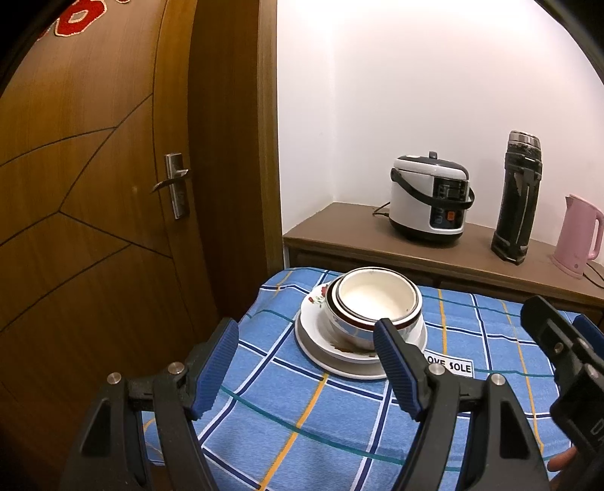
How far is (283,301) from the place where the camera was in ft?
1.296

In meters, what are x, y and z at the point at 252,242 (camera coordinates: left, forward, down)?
(0.115, 0.506, -0.039)

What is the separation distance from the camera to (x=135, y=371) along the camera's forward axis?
0.406 meters

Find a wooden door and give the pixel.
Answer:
(94, 188)

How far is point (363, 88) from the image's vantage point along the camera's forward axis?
64.6cm

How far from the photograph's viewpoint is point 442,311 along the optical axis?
35.6cm

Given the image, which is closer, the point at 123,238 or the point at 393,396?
the point at 393,396

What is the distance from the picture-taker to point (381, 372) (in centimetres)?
25.3

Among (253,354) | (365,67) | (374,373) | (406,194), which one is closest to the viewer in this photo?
(374,373)

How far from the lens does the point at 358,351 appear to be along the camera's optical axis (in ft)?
0.861

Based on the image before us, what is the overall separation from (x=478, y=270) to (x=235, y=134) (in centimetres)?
57.9

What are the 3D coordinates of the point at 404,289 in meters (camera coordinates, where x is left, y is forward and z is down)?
(-0.135, 0.292, 0.040)

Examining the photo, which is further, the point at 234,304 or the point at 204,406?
the point at 234,304

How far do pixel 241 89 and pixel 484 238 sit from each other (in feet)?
2.476

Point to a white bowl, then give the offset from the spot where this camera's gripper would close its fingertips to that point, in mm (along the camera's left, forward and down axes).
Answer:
(377, 298), offset (-102, 177, 19)

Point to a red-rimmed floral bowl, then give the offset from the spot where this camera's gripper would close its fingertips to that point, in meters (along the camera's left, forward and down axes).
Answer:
[355, 334], offset (-0.057, 0.116, 0.048)

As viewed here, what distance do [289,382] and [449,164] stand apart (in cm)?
52.3

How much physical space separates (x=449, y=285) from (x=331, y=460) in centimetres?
42.5

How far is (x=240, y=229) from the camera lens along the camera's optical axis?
50.5 centimetres

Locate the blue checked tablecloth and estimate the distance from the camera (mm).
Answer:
(302, 415), 214 mm

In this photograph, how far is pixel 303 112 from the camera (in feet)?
1.705
